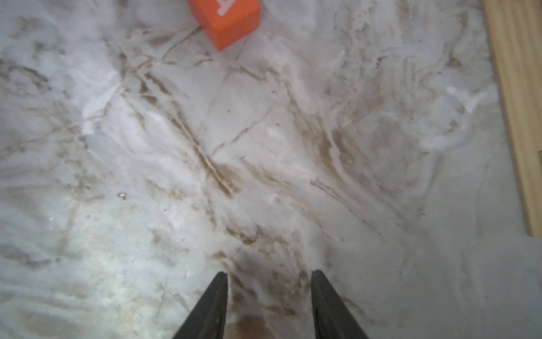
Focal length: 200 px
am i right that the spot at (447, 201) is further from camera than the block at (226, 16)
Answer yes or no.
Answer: yes
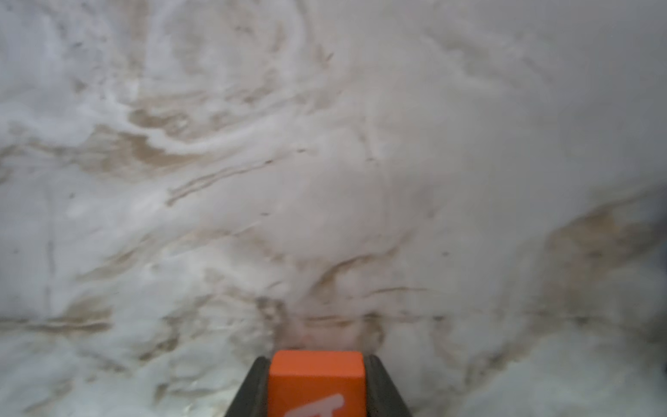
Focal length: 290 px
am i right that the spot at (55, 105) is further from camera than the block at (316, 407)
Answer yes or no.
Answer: yes
